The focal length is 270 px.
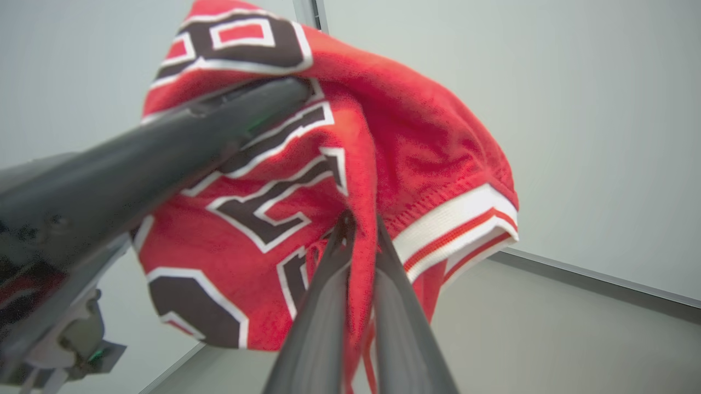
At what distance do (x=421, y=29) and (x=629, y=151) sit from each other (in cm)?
47.2

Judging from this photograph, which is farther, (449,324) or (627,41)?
(449,324)

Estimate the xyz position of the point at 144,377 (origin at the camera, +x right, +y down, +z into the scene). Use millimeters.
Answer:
(-494, 387, 610)

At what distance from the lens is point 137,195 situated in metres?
0.07

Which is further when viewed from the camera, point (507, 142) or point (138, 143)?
point (507, 142)

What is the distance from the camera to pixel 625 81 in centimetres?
42.1

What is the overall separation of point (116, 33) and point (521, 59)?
2.494ft

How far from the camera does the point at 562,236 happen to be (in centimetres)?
60.9

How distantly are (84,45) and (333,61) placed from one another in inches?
25.13

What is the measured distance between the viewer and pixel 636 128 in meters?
0.44

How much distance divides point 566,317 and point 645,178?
34.0cm

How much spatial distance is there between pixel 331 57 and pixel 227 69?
3.2 cm

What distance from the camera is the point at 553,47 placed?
0.46 m

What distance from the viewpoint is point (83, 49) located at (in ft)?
1.44

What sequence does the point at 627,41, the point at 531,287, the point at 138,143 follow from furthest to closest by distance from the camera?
the point at 531,287 → the point at 627,41 → the point at 138,143

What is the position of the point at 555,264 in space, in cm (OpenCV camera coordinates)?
(50.5, 12.2, 65.2)

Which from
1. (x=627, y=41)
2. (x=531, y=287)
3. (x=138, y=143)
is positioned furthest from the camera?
(x=531, y=287)

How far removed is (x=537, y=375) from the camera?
51.9 centimetres

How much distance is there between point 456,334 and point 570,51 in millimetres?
619

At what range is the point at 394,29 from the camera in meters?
0.62

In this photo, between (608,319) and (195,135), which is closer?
(195,135)

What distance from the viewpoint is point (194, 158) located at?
7.5cm

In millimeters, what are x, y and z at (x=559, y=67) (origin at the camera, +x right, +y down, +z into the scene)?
(376, -269, 468)
